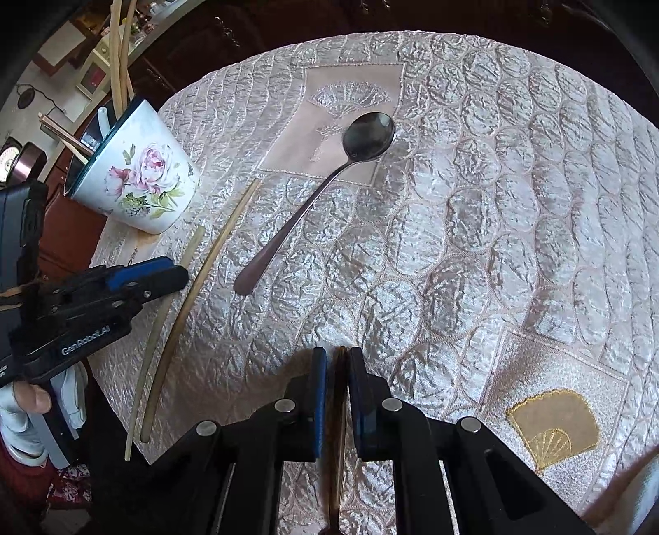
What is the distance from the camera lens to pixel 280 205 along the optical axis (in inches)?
6.56

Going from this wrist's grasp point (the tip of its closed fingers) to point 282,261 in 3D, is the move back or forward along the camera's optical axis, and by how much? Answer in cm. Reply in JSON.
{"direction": "forward", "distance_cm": 2.2}

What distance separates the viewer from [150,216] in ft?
0.625

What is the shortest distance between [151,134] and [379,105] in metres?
0.194

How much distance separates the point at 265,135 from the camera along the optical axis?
0.198 m

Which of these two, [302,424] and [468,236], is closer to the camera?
[302,424]

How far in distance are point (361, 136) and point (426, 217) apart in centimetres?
7.5

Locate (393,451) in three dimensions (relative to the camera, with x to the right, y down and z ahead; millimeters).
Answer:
(19, 48, 65)

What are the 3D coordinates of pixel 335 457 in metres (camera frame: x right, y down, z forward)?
(0.001, 0.082, 0.107)

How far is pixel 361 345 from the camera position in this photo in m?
0.122

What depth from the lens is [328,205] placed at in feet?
0.504

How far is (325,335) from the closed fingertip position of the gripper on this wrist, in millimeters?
15

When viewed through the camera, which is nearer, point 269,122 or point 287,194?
point 287,194

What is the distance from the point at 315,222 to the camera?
0.500 ft

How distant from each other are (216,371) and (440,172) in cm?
18.8

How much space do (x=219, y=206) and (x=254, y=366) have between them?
135 mm

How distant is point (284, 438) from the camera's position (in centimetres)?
6.9

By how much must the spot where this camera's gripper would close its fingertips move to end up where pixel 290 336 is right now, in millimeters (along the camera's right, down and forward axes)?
(-24, -13, 6)

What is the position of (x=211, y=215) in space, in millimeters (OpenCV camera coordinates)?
(-101, -64, 189)

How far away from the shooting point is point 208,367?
14.6 centimetres

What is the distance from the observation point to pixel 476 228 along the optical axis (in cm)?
12.0

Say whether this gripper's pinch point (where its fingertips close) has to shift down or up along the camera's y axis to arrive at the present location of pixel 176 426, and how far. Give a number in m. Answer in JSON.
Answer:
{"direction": "down", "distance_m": 0.062}

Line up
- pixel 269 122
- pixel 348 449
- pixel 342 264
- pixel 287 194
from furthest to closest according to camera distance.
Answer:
pixel 269 122 > pixel 287 194 > pixel 342 264 > pixel 348 449

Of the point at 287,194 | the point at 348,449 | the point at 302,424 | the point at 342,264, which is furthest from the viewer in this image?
the point at 287,194

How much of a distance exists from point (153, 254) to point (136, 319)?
2.65 inches

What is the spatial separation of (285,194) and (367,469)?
6.94 inches

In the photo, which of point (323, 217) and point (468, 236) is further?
point (323, 217)
